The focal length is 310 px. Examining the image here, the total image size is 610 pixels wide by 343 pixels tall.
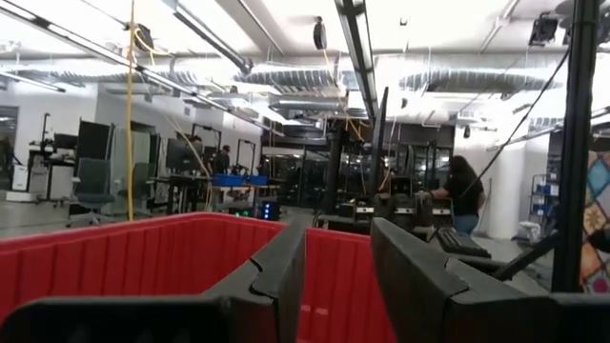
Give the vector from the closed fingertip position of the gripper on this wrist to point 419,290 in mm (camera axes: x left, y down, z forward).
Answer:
(-15, 7, -41)

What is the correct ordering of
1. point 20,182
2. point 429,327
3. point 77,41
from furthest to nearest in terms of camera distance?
point 20,182
point 77,41
point 429,327

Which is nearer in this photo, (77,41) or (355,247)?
(355,247)

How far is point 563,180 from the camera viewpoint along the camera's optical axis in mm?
641

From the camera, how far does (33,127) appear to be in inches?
208.45

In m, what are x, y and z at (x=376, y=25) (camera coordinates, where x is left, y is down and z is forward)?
(-0.836, -1.822, 3.740)

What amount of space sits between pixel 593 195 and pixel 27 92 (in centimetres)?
837.9

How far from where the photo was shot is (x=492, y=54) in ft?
12.833

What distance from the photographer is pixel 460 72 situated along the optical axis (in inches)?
158.25

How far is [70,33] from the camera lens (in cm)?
331.1

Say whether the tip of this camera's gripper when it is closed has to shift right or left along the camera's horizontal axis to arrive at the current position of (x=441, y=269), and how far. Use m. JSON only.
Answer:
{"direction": "right", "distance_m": 0.020}

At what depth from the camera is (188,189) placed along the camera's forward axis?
14.863ft

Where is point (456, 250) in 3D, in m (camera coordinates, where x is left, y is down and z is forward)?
(-0.550, 0.279, 1.134)

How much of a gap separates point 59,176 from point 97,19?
9.855 feet

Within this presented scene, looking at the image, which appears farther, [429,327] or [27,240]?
[27,240]

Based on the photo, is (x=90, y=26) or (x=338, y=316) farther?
(x=90, y=26)

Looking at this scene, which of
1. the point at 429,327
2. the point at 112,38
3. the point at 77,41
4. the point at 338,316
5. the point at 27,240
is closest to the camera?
the point at 429,327

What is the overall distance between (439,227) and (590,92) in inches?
16.51

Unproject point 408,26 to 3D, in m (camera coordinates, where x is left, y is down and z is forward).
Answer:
(-1.209, -1.778, 3.669)

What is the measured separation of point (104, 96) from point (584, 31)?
255.28 inches

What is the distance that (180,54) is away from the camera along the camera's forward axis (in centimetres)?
485.0

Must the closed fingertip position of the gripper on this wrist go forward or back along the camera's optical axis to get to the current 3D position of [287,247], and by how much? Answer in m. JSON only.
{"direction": "back", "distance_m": 0.029}

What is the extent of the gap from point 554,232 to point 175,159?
4396mm

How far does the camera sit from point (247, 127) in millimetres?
6047

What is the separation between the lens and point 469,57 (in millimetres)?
3985

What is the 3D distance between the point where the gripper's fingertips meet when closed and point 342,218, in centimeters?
121.1

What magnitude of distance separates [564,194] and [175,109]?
6.033 m
